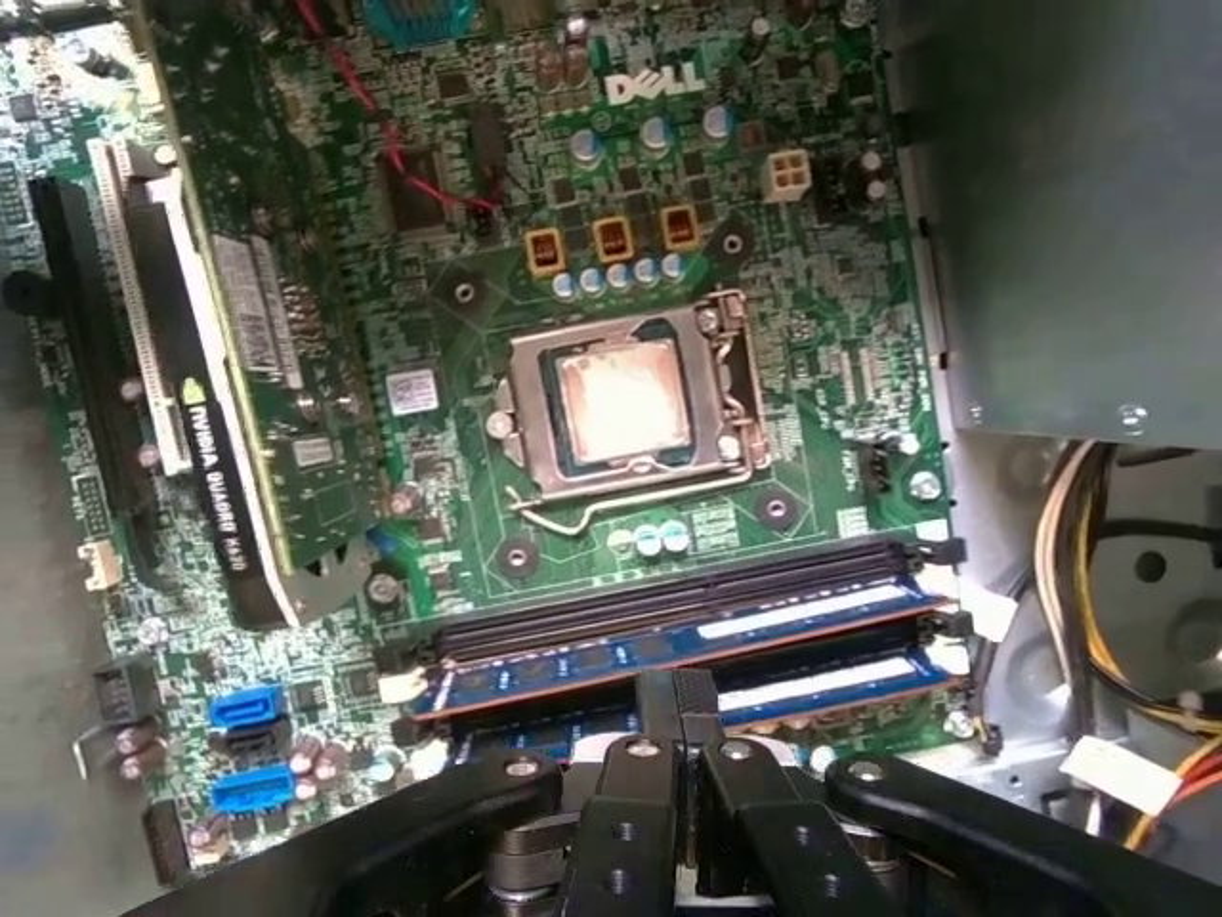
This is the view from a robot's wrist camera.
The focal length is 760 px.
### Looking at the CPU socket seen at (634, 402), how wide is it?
It's about 5 cm across.

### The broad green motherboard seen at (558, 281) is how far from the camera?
Estimated at 20 cm.

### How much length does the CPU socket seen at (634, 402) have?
I'd put the CPU socket seen at (634, 402) at 8 cm.

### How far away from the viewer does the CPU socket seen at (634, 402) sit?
It's 21 cm away.

